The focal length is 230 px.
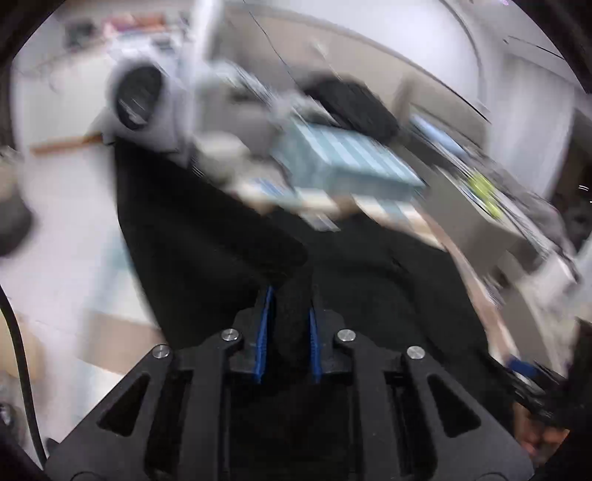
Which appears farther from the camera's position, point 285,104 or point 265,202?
point 285,104

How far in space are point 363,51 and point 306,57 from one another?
27.17 inches

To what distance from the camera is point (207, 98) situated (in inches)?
49.63

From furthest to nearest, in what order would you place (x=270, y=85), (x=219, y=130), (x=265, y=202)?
(x=270, y=85) > (x=219, y=130) > (x=265, y=202)

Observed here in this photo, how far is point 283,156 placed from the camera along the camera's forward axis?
4.374ft

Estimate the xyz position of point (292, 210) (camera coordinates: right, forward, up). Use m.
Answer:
(0.005, 0.446, 0.046)

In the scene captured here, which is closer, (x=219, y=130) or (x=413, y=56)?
(x=219, y=130)

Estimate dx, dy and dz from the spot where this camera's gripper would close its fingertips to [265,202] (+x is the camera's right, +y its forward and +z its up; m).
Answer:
(-0.046, 0.319, 0.096)

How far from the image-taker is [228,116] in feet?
4.505

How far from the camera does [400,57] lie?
6.242 ft

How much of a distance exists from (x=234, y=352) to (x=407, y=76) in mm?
3202

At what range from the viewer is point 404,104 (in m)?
2.303

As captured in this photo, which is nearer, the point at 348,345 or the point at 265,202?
the point at 348,345

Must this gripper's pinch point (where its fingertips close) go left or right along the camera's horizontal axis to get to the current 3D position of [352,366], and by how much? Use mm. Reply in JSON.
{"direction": "right", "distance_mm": 20}

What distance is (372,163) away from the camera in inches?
43.13

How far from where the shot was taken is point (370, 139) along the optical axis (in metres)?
1.493

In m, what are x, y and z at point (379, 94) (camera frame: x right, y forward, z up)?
(1.103, 2.263, 1.708)

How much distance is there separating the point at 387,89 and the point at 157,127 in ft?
8.415

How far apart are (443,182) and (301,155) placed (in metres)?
0.701

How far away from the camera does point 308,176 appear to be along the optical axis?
1018 millimetres

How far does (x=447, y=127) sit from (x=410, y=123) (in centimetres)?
78.4

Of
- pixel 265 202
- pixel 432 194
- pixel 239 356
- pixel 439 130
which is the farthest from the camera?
pixel 439 130

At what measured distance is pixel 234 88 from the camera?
1376 millimetres

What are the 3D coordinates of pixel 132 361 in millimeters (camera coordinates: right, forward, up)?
(-175, 181, -143)

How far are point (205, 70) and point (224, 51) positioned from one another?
0.459m

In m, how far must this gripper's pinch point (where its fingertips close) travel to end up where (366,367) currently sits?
0.076

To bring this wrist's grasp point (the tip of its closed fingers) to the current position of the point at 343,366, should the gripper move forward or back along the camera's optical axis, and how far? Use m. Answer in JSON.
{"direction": "back", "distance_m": 0.066}
